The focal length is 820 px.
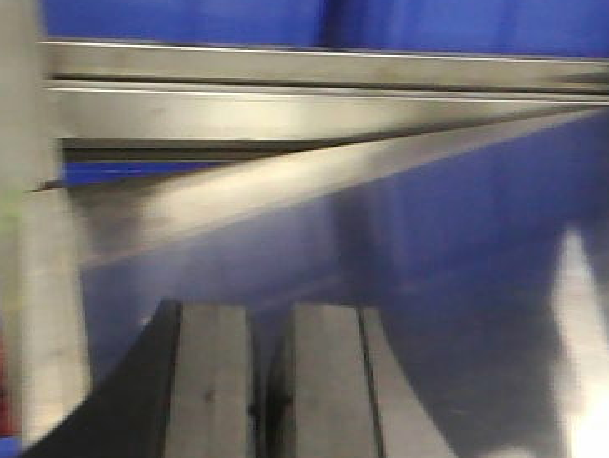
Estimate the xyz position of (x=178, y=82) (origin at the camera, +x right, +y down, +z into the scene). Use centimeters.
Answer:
(-10.3, -12.0, 66.6)

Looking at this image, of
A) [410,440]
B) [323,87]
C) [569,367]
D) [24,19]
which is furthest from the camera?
[323,87]

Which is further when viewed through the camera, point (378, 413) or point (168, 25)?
point (168, 25)

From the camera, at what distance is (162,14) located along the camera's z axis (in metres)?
0.73

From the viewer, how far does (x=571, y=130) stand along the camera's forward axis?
0.73 meters

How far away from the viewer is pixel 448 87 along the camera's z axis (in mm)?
759

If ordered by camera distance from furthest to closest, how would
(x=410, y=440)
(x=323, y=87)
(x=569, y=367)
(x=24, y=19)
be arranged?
(x=323, y=87)
(x=24, y=19)
(x=569, y=367)
(x=410, y=440)

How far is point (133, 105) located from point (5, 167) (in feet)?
0.34

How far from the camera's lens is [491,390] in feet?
1.24

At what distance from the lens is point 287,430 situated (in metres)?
0.09

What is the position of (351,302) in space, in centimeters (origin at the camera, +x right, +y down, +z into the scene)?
(2.5, 3.9, 44.9)

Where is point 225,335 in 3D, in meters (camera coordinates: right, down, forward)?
(-0.010, 0.014, 0.105)

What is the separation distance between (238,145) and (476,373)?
0.35 m

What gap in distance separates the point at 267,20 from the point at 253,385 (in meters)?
0.70

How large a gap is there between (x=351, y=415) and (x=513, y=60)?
0.73m

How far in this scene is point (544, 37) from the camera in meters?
0.81

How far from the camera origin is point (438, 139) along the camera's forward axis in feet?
2.35

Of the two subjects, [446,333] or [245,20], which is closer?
[446,333]

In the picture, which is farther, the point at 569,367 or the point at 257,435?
the point at 569,367

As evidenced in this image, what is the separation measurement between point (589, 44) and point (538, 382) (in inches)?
21.20

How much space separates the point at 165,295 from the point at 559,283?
0.22 metres

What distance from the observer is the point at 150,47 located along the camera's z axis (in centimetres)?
64.6

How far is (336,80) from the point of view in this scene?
716mm
